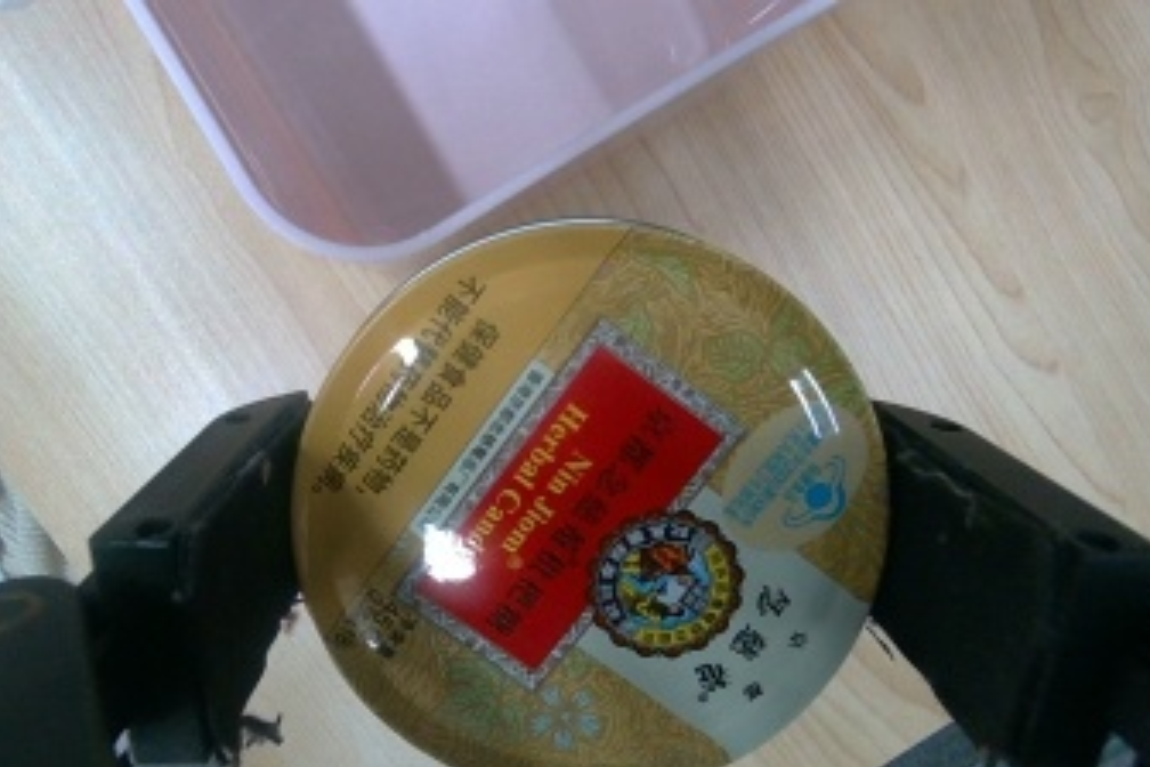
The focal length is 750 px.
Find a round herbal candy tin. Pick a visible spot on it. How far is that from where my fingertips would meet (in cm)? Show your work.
Where the fingertips would meet: at (560, 453), depth: about 11.2 cm
Round herbal candy tin: at (590, 511), depth: about 8.1 cm
Forward = object depth - fingertip depth = 8.1 - 11.2 = -3.1 cm
Right of the fingertips: about 0.1 cm
Down from the fingertips: about 0.5 cm
Total distance = sqrt(forward^2 + right^2 + down^2) = sqrt((-3.1)^2 + 0.1^2 + 0.5^2) = 3.1 cm
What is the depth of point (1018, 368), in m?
0.288
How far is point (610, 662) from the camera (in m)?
0.084
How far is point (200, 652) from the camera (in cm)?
6.7
